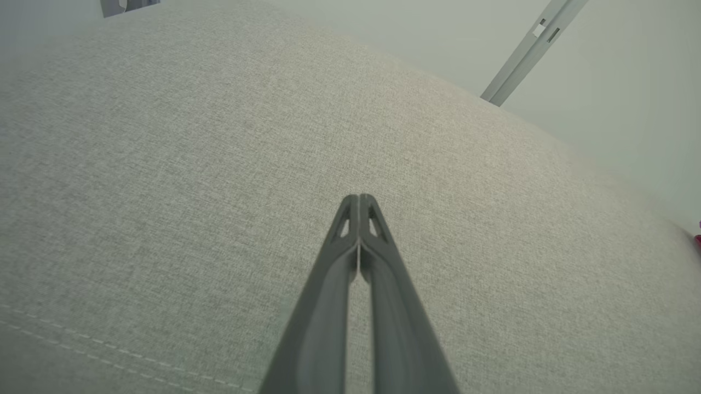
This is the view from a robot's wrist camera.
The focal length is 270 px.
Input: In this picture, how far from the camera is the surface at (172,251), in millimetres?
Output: 134 millimetres
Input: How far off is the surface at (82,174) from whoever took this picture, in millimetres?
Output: 138 millimetres
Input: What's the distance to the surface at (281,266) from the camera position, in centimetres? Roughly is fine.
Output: 15 centimetres
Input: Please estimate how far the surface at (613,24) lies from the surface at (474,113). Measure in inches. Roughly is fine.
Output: 20 inches
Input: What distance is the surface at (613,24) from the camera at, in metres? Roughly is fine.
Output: 0.54 metres
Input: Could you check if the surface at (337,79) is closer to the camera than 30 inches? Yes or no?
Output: Yes
